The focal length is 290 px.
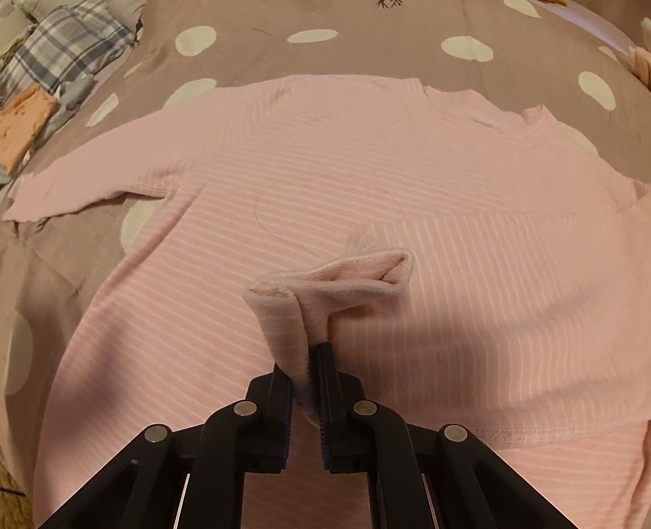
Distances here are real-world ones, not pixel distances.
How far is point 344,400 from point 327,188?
0.117 m

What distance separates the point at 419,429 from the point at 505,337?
0.069 m

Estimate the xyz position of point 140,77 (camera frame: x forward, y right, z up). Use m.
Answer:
(0.330, -0.288, 0.306)

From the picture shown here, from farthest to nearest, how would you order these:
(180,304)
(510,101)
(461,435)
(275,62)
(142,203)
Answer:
(275,62)
(510,101)
(142,203)
(180,304)
(461,435)

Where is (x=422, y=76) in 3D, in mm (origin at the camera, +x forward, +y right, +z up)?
(233, 96, 183)

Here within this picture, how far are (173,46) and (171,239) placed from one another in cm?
40.5

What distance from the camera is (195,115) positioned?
0.766 ft

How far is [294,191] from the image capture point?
6.56 inches

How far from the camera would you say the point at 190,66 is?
313 millimetres

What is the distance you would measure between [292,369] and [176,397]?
0.067 m

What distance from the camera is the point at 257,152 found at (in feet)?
0.619

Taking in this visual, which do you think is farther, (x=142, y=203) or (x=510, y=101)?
(x=510, y=101)

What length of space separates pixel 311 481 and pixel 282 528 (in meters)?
0.027

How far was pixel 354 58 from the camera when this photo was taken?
261mm

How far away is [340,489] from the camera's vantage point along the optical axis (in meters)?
0.092

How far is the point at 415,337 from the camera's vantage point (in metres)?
0.120

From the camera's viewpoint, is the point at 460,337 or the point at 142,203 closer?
the point at 460,337

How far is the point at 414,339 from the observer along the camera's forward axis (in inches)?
4.70

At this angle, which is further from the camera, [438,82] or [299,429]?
[438,82]

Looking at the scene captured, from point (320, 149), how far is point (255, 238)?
0.250 ft

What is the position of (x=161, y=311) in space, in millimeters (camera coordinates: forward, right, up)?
(138, -87, -25)

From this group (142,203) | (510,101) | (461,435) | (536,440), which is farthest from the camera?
(510,101)

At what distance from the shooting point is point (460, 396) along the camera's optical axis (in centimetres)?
10.5
